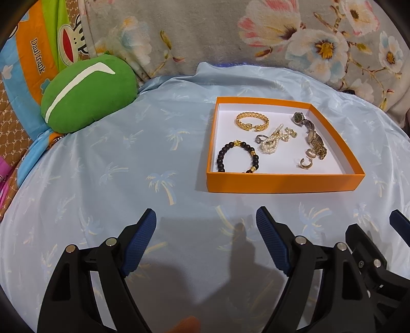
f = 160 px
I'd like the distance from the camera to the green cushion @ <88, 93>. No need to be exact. about 0.33m
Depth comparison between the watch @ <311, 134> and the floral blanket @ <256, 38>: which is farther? the floral blanket
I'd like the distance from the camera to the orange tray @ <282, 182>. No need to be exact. about 0.14m
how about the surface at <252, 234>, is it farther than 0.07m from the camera yep
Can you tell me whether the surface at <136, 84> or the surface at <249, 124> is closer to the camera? the surface at <249, 124>
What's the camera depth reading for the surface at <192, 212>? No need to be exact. about 0.15m
